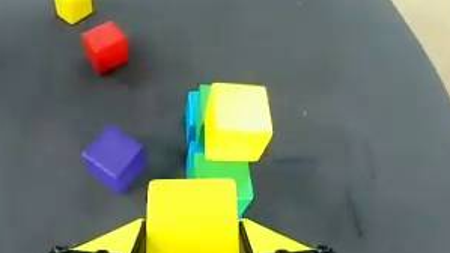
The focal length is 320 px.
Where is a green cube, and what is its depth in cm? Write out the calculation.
Location: (243, 172)
Edges: (199, 152), (253, 198)
Apparent size = √((253 - 199)² + (198 - 152)²) = 71 px
Physical size ≈ 3.9 cm
Distance = focal length · physical size / apparent size = 320 · 3.9 / 71 = 17.6 cm
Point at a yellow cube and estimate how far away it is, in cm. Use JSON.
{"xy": [240, 130], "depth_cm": 15.2}
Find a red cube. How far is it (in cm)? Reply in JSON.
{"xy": [106, 42], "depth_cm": 26.1}
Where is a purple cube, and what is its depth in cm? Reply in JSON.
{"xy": [115, 160], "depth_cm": 19.9}
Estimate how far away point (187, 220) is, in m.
0.099
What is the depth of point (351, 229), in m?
0.216
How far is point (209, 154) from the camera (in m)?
0.167
